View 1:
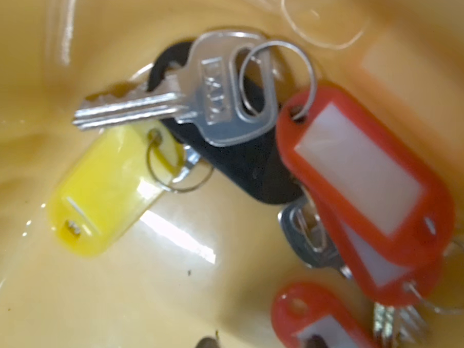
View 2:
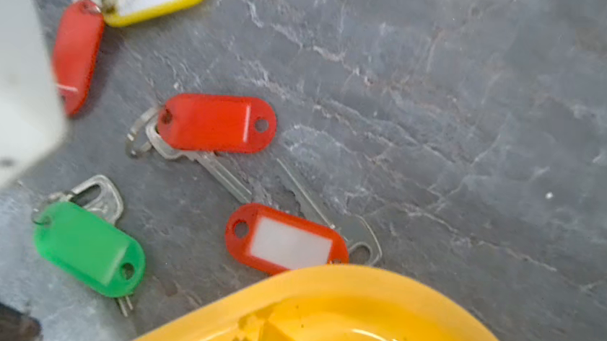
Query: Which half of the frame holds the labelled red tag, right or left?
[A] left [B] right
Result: A
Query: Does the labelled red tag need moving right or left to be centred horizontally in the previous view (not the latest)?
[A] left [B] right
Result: A
